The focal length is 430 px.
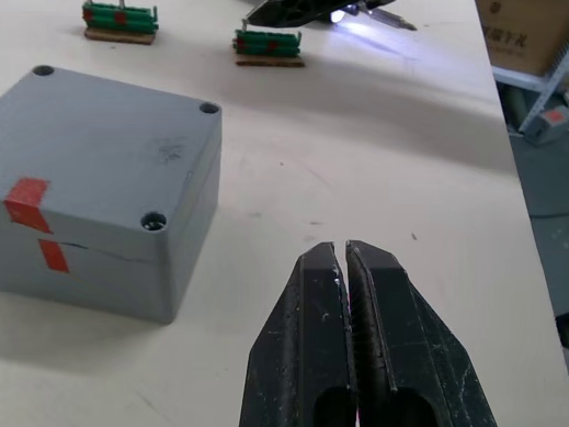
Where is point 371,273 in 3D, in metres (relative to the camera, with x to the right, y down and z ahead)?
(0.016, 0.011, 0.078)

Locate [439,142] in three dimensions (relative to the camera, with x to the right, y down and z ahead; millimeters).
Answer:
(102, -47, 282)

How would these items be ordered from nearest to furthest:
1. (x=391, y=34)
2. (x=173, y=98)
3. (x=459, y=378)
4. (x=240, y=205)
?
(x=459, y=378) → (x=173, y=98) → (x=240, y=205) → (x=391, y=34)

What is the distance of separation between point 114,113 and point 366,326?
5.19 inches

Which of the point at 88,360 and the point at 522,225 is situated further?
the point at 522,225

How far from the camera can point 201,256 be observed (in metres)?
0.189

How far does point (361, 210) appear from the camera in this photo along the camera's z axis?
0.226 metres

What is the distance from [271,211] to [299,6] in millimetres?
139

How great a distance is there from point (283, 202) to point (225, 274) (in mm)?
54

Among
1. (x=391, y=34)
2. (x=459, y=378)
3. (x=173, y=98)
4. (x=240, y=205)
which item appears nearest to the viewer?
(x=459, y=378)

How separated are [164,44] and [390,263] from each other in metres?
0.276

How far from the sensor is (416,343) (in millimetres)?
64

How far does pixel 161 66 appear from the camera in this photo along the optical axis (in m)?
0.284

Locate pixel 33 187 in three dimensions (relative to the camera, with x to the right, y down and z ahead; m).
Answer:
(-0.076, -0.008, 0.132)

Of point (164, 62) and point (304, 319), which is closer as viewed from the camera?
point (304, 319)

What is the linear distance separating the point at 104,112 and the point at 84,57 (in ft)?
0.471

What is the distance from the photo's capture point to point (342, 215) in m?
0.221

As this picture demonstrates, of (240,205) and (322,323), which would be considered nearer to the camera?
(322,323)

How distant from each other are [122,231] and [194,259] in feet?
0.174

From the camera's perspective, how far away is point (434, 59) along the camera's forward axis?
0.364 metres

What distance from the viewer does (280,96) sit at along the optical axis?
284 millimetres

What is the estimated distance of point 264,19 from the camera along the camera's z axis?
27.8 cm

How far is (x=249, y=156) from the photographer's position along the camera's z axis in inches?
9.44
